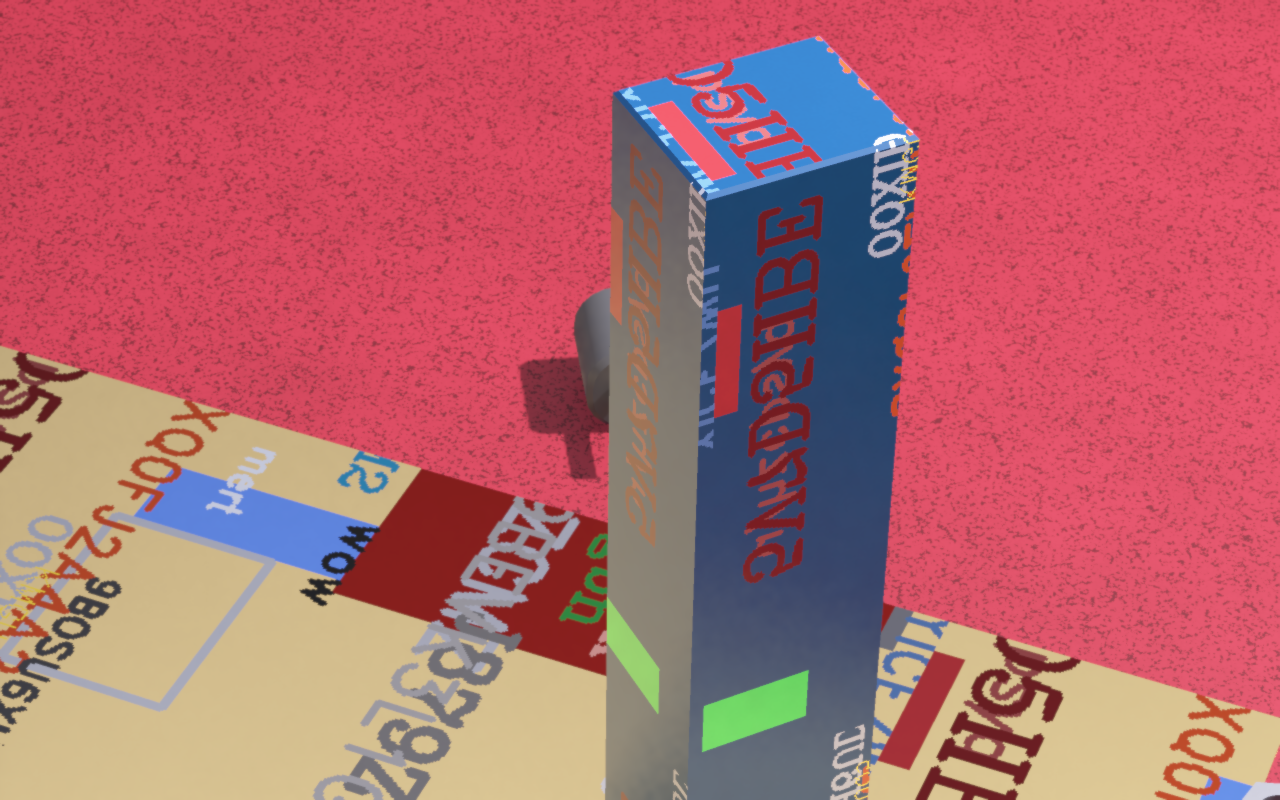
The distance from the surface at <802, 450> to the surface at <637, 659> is 7.0 cm.
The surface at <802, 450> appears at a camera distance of 64.0 cm.
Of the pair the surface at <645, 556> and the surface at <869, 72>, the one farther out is the surface at <869, 72>.
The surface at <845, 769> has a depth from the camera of 70.2 cm.
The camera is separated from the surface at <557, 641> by 80.1 cm.
